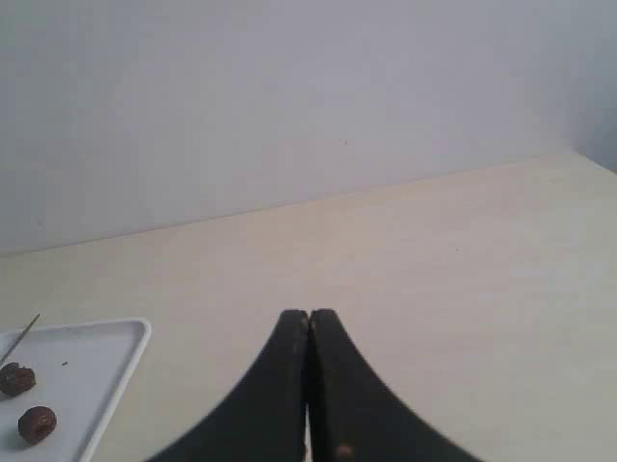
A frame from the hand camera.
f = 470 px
As seen in the photo, which lies farther from the camera: point (317, 227) or point (452, 240)? point (317, 227)
Is the gap between the camera and point (47, 54) smaller than 100 centimeters? Yes or no? Yes.
What's the z-distance of point (97, 120) from the camera? Give it in centimetres. Round it. Just the number. 62
Estimate, in the real 3D scene, the distance from point (452, 240) to point (47, 54). Give it in centimetres. Round it. Just the number. 52
Point (160, 64) from point (435, 219), distance? Give it in centimetres. Round it. Just the number. 38
What is the distance between point (97, 120) and point (317, 227), measured point to point? Give it in centimetres. Round it. Just the number. 32
Can you tell how far point (160, 64) is from the camera? Give it in centimetres. Round it. Just the number. 58
